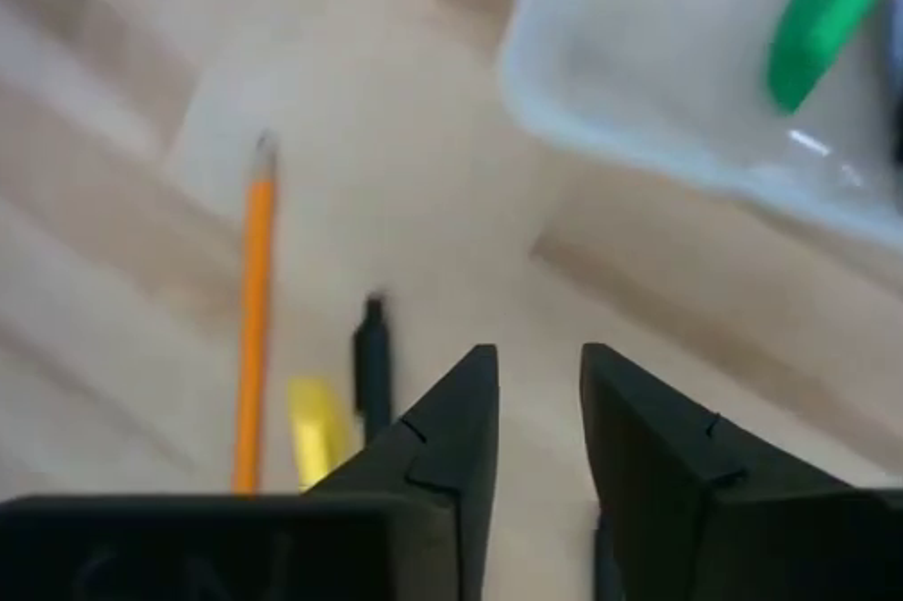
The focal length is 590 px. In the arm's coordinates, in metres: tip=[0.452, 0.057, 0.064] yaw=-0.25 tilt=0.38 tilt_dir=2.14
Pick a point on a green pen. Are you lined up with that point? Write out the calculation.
Green pen: at (830, 20)
Where the gripper would land: (594, 315)
Gap right in the picture ~ 0.056 m
Gap up in the picture ~ 0.076 m
Picture right, in the arm's axes = (cos(yaw), sin(yaw)) = (cos(-0.25), sin(-0.25)) = (0.969, -0.247)
Picture up, in the arm's axes = (-sin(yaw), cos(yaw)) = (0.247, 0.969)
Move = gap right * picture right + gap up * picture up = 0.056 * (0.969, -0.247) + 0.076 * (0.247, 0.969) = (0.073, 0.060) m
Target = tip + move = (0.452, 0.057) + (0.073, 0.060) = (0.525, 0.117) m
Length of the move = sqrt(0.073**2 + 0.060**2) = 0.094 m
Lined up (within 0.02 m)? 0.094 >= 0.02, so no
